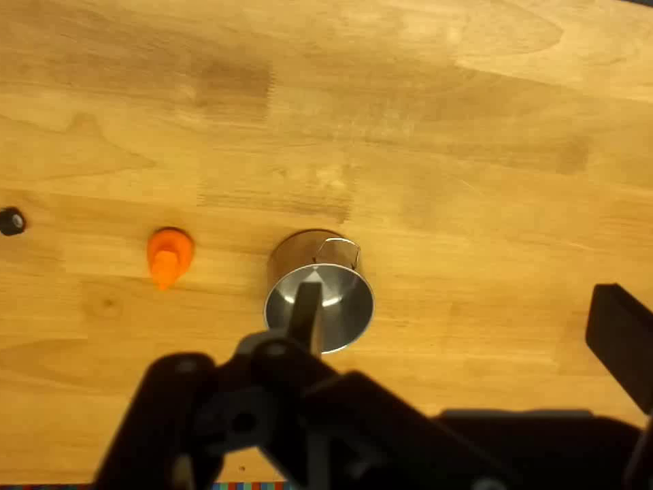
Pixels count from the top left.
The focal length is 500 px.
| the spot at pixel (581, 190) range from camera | 46.5 cm |
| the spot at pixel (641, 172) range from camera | 46.1 cm |
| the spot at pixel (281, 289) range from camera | 44.4 cm |
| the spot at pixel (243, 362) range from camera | 11.7 cm |
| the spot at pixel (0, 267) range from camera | 45.9 cm |
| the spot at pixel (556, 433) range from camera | 8.9 cm |
